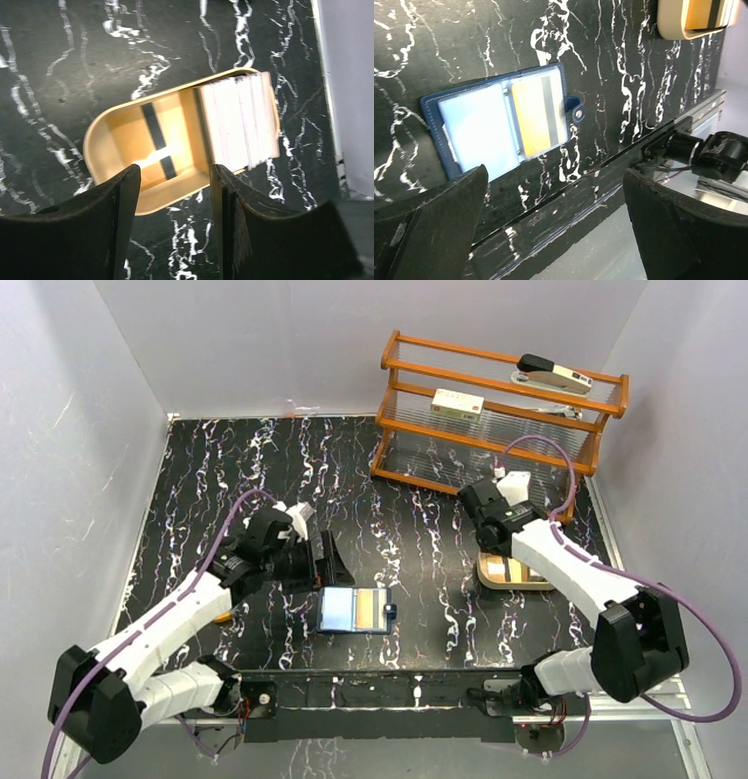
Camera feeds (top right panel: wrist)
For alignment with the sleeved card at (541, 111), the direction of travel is left.
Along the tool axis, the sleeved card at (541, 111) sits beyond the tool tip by 111 mm.
